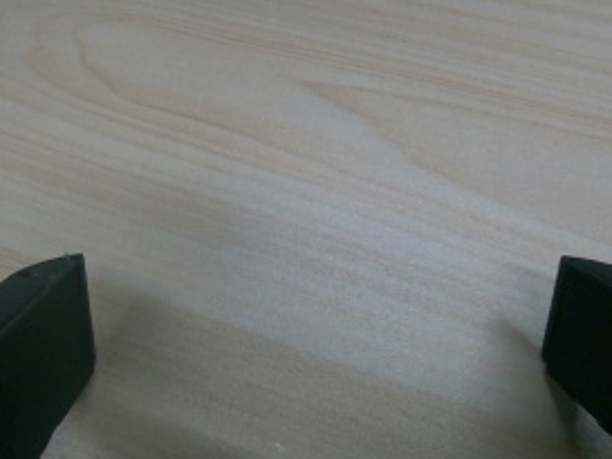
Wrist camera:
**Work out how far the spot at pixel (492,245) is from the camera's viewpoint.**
113 millimetres.

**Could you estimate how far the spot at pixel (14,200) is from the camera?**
112 millimetres.

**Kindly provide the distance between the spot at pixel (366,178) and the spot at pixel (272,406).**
58 millimetres.

